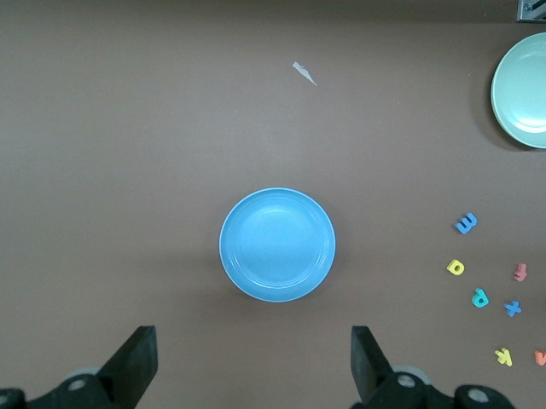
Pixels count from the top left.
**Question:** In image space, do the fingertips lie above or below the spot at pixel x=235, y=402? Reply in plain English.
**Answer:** In the image, the fingertips are above the spot at pixel x=235, y=402.

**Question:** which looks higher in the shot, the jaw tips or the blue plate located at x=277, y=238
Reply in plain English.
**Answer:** In the shot, the blue plate located at x=277, y=238 appears higher than the jaw tips.

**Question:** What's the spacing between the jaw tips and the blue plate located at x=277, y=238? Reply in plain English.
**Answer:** Measured at the fingertips, my distance to the blue plate located at x=277, y=238 is 41.9 centimeters.

